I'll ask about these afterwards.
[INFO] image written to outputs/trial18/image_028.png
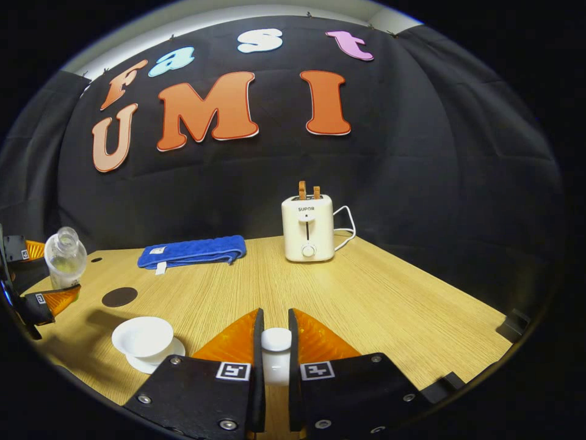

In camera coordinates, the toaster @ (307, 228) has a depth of 452 millimetres.
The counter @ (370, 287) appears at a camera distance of 322 millimetres.
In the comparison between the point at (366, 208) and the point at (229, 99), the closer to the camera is the point at (229, 99).
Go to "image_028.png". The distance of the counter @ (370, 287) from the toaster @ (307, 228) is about 205 millimetres.
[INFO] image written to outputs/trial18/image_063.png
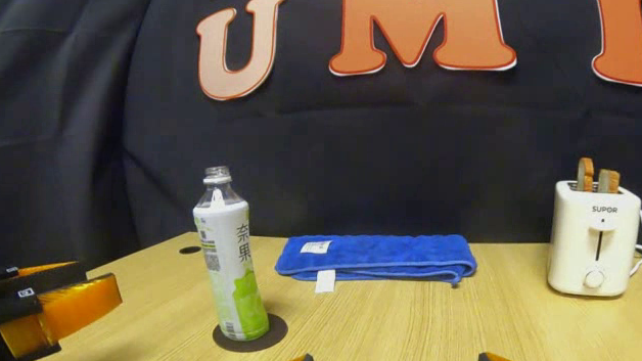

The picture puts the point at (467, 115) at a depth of 589 millimetres.
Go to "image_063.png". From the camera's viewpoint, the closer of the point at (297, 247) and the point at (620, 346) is the point at (620, 346).
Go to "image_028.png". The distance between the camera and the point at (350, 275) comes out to 384 millimetres.
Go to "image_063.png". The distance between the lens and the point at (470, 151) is 597 millimetres.
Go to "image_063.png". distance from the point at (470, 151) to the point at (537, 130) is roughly 145 millimetres
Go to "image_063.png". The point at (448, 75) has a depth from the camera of 593 millimetres.
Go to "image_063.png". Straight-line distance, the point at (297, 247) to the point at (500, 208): 418 millimetres.
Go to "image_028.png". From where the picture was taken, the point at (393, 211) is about 660 millimetres away.
